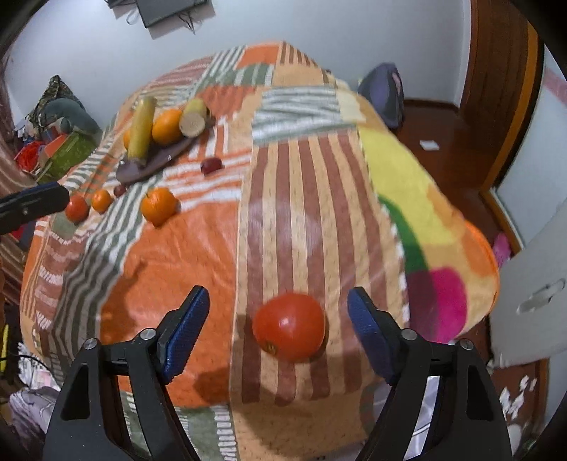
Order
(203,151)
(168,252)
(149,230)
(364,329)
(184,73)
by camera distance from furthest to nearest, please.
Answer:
(184,73)
(203,151)
(149,230)
(168,252)
(364,329)

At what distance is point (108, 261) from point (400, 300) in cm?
27.1

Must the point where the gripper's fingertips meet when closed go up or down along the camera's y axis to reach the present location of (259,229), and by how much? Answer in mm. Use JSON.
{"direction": "up", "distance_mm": 41}

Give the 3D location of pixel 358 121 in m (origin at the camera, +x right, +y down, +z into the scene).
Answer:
(0.125, -0.173, 0.287)

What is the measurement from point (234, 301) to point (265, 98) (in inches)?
12.94

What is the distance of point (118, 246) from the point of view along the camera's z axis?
19.2cm

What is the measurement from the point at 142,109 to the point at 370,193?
13.58 inches

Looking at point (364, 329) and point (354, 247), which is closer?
point (364, 329)

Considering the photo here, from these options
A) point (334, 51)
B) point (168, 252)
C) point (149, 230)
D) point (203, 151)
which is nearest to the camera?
point (168, 252)

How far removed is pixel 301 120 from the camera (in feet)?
0.81

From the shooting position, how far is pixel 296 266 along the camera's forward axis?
0.545ft

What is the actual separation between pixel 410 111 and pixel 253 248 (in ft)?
5.93

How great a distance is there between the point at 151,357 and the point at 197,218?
14.7 centimetres

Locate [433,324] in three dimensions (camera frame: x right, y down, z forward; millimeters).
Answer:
(123, 70, 129)

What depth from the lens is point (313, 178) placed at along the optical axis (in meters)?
0.20

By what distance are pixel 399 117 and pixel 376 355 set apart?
1501 mm

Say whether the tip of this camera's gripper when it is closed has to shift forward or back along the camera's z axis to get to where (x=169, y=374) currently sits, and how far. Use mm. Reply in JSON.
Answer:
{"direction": "back", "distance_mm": 70}

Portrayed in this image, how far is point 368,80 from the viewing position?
1051mm

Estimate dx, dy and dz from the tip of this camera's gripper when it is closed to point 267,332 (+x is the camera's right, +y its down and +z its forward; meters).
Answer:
(-0.007, 0.021, -0.007)

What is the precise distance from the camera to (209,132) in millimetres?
280

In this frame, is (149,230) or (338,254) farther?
(149,230)

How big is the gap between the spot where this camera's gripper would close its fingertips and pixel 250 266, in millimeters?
51

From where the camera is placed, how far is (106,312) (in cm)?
13.3

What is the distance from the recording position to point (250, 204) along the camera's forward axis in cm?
19.1

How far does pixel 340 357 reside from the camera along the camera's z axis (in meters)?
0.13

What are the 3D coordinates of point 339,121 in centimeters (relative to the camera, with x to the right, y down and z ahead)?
(7.7, -13.9, 23.6)

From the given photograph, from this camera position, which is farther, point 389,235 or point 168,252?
point 168,252
